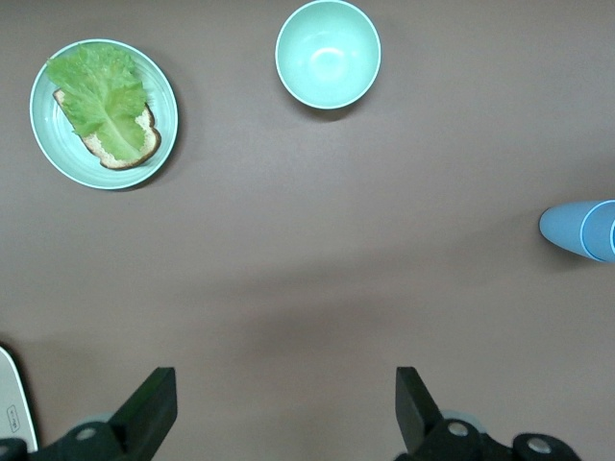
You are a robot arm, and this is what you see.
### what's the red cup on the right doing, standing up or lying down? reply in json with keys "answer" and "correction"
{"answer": "lying down", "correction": "the cup is blue, not red"}

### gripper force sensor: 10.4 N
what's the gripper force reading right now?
10.4 N

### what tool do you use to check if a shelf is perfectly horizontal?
a spirit level

### How far is the surface at (61, 256) from where the picture was taken? (Unit: millimeters)
Roughly 553 mm.

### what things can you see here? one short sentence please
there's a plate with bread and lettuce, an empty bowl, a blue cup, part of a white object and two black gripper fingers.

### the depth at the surface at (366, 395)? (Unit: millimeters)
Estimated at 587 mm.

### From this vantage point, how far off is the table at (285, 413)? (Unit: millimeters)
It's 590 mm away.

### Quick one: depth of the surface at (426, 122)? (Unit: millimeters)
Roughly 535 mm from the viewpoint.

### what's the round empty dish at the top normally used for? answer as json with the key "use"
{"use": "holding food such as soup, cereal or salad"}

